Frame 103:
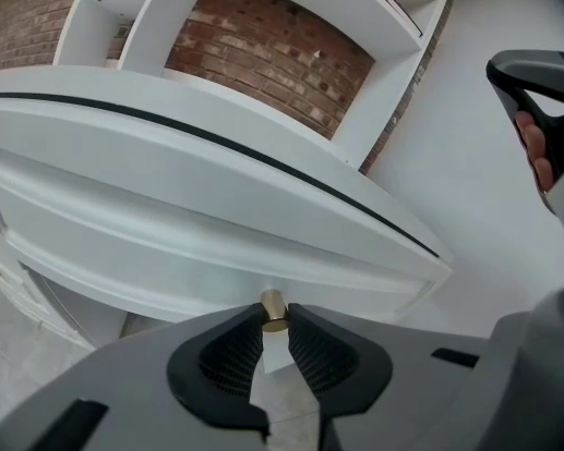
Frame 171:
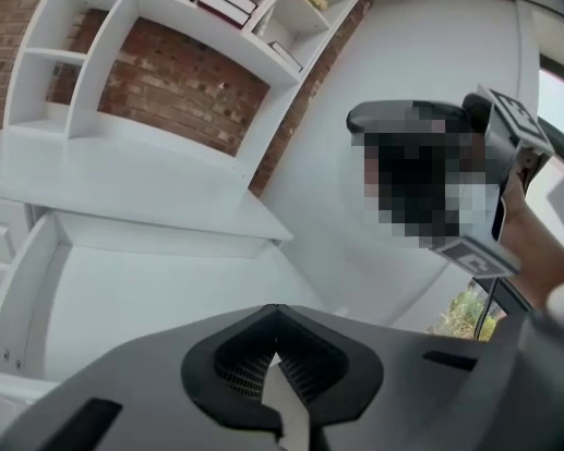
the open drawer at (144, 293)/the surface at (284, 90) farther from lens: The surface at (284, 90)
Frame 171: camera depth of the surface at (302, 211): 915 mm
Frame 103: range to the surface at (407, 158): 634 mm
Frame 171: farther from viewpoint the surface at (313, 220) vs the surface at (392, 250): The surface at (313, 220)
